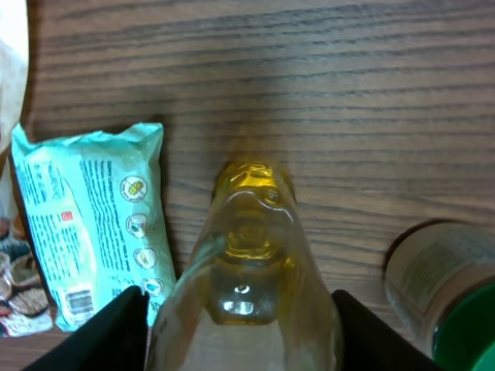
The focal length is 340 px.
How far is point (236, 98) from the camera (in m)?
0.177
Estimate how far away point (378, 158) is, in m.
0.183
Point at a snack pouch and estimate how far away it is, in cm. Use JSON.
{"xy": [88, 174], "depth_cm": 16.1}
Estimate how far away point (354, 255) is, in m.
0.197
